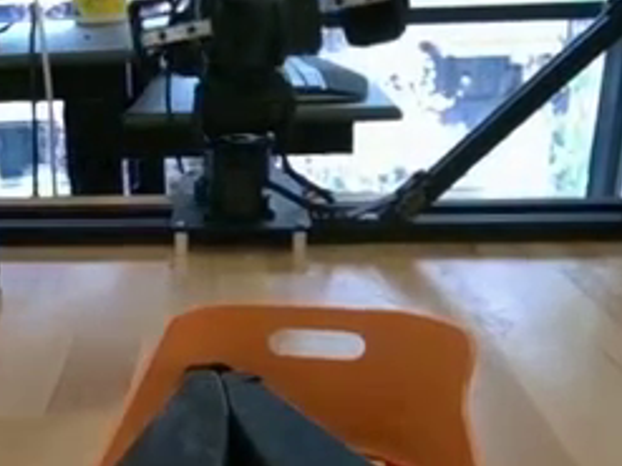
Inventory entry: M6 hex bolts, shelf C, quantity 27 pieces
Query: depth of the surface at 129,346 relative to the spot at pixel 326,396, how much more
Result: 12.1 centimetres
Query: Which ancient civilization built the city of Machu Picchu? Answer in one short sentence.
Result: The Inca built Machu Picchu in the 15th century.
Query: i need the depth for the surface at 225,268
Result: 69.4 centimetres
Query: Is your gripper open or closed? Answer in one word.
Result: Closed
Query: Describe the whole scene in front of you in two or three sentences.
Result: An orange item with a rounded slot near its far edge sits on a light wooden surface, with dark gripper fingers in front of it. Behind it, black robotic equipment is mounted at the far edge of the surface, with cables and a dark diagonal bar. Beyond that are a desk and bright windows.
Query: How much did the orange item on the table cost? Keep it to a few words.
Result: Can't tell from the photo.
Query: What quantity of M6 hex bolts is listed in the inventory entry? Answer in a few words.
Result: 27 pieces
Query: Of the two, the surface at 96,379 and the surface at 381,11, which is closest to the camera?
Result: the surface at 96,379
